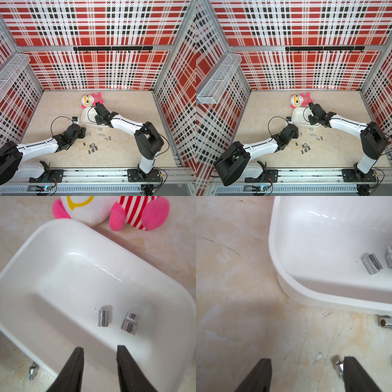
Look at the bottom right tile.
### Measure the spot at pixel (209, 299) to the small socket at (338, 366), straight line. No need to be exact.
16 centimeters

### Which is closer to where the photo was taken from, the spot at pixel (301, 356) or the spot at pixel (380, 256)?
The spot at pixel (301, 356)

### Tell which is farther away: the spot at pixel (256, 222) or the small socket at (338, 366).
The spot at pixel (256, 222)

### What is the Euclidean distance between the spot at pixel (339, 318) and the spot at pixel (301, 356)? No need to be exact.
6 centimeters

### How far off is the spot at pixel (359, 300) from whoever took this picture? No need to be exact.
12 centimeters

### For this image, determine the depth of the spot at pixel (339, 318). No need to be exact.
18 centimeters

### Camera distance of the spot at pixel (376, 345)? No need to be exact.
18 centimeters

